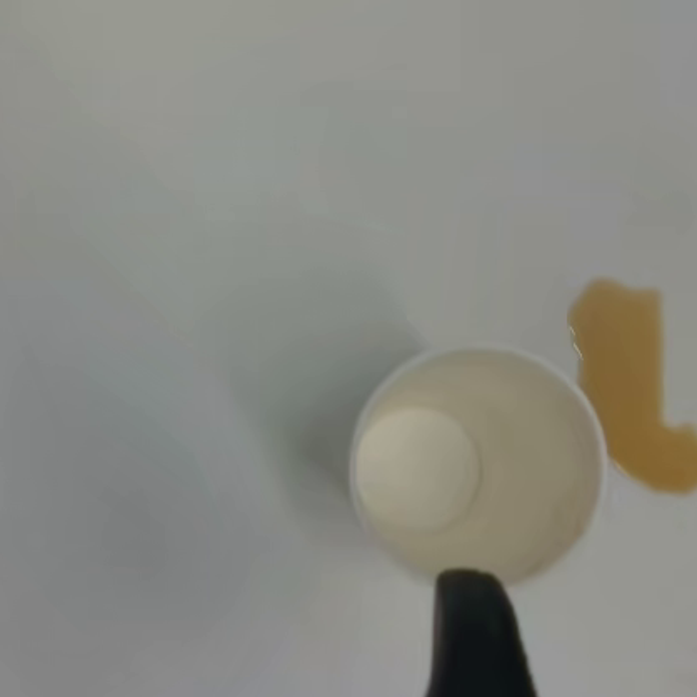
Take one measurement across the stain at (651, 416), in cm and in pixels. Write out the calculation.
Real size ≈ 11.4 cm
Opposite edges: (595, 281), (684, 493)
Apparent size = √((684 - 595)² + (493 - 281)²) = 230 px
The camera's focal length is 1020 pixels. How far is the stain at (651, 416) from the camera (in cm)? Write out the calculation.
Distance = focal length · real size / apparent size = 1020 · 11.4 / 230 = 50.6 cm
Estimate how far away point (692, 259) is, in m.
0.51
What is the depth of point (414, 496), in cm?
49.7
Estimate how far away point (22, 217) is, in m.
0.49
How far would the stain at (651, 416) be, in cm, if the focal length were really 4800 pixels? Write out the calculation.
Distance = focal length · real size / apparent size = 4800 · 11.4 / 230 = 237.9 cm
